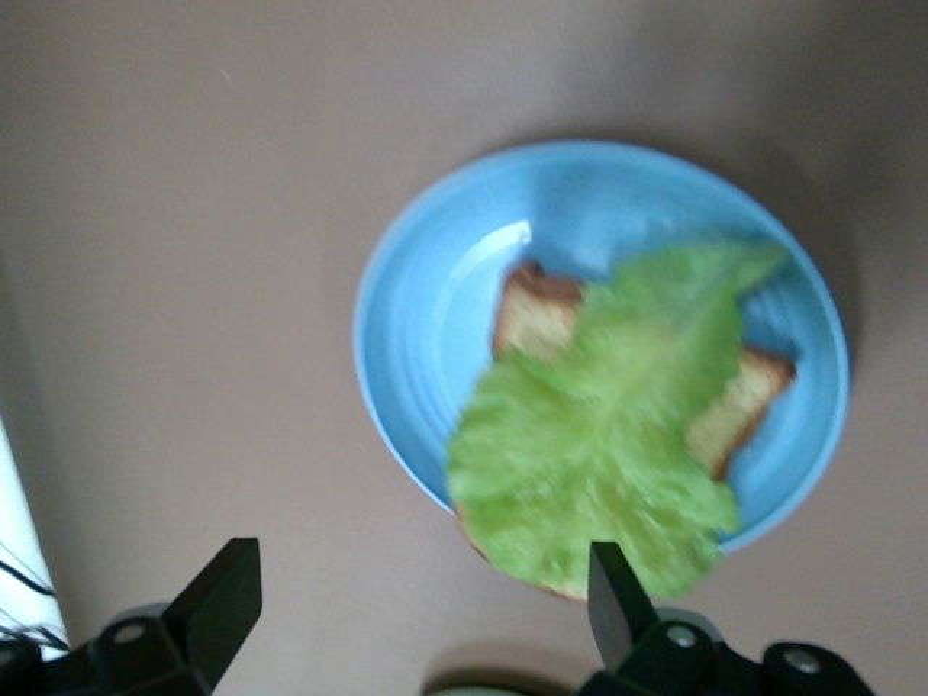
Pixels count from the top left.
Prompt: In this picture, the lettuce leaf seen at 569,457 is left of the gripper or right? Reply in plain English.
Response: The lettuce leaf seen at 569,457 lies to the gripper's right.

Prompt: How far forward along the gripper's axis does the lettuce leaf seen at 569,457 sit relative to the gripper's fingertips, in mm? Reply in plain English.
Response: Ignoring sideways offset, the lettuce leaf seen at 569,457 is ahead of the fingertips along the gripper's pointing direction by 37 millimeters.

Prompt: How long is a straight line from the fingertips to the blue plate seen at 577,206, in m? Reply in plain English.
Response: The gap from the gripper tips to the blue plate seen at 577,206 is around 0.136 meters.

